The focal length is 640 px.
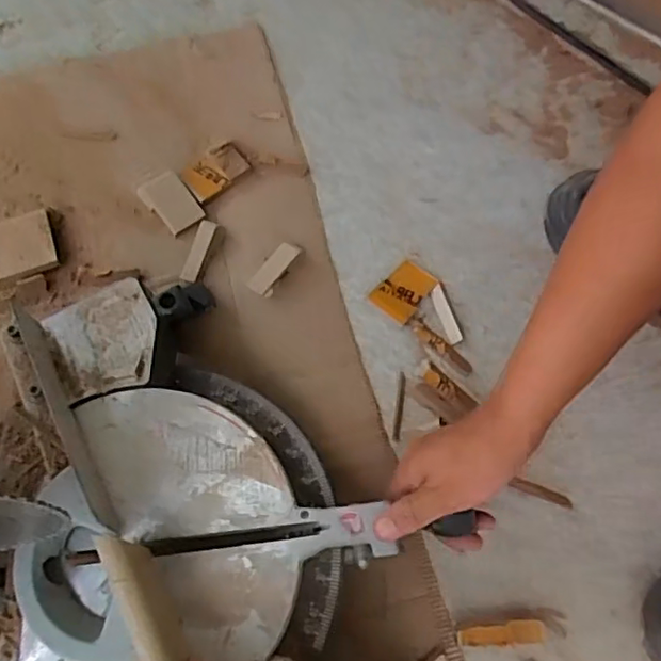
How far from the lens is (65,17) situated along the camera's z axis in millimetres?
812

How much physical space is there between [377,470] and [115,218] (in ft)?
1.258

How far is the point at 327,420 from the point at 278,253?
17.7 centimetres

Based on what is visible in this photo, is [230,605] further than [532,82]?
No

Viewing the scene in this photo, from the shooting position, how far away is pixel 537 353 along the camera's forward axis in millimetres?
416

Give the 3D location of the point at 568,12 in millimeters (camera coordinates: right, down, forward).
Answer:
(286, -383, 773)

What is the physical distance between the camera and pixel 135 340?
55.6 cm

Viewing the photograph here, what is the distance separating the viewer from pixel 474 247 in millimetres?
671

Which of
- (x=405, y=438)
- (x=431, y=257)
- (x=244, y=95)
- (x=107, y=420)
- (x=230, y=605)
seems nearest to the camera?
(x=230, y=605)

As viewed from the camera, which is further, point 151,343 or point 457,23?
point 457,23

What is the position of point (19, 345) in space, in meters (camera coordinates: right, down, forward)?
(-0.260, 0.013, 0.538)

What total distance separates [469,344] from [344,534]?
0.768 feet

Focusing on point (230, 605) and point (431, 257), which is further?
point (431, 257)

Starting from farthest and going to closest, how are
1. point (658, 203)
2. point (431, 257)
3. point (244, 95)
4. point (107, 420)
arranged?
point (244, 95) → point (431, 257) → point (107, 420) → point (658, 203)

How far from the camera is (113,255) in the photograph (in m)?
0.670

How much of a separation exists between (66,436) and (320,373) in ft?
0.761

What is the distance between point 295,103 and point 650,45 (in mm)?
416

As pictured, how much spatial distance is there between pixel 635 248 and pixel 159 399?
0.372 meters

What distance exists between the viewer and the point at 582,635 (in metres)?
0.525

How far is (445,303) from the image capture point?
0.642 meters

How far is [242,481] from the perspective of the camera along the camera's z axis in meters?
0.505

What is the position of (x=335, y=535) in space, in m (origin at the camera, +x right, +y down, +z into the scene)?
(0.004, 0.156, 0.489)

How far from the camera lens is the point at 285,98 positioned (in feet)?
2.466
